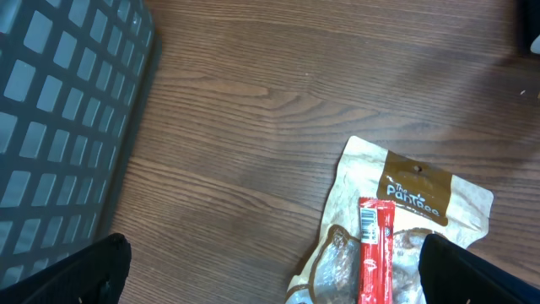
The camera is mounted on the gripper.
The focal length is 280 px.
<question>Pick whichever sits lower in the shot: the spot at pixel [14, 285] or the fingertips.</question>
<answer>the spot at pixel [14, 285]</answer>
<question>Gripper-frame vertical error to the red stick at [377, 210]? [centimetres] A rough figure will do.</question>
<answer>down: 9 centimetres</answer>
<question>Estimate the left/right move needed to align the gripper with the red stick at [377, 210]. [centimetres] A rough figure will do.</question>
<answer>right: 10 centimetres</answer>
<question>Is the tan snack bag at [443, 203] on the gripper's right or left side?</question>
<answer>right</answer>
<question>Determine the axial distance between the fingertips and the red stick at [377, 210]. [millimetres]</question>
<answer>139 millimetres</answer>
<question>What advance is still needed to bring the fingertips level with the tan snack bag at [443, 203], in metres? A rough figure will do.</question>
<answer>0.15 metres</answer>
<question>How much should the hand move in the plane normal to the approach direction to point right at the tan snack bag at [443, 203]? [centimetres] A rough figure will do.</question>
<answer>right: 17 centimetres, down: 9 centimetres</answer>
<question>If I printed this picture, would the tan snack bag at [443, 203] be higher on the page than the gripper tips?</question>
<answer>yes</answer>
